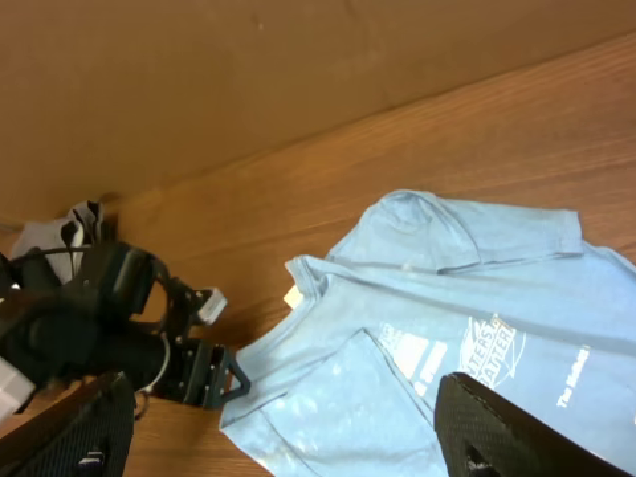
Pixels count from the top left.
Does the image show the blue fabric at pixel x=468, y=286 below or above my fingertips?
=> above
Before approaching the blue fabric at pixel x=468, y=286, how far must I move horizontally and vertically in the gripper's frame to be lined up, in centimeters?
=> 20.5 right, 17.9 down
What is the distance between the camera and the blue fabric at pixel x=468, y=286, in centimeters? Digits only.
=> 48.1
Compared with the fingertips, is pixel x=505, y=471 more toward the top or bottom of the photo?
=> bottom
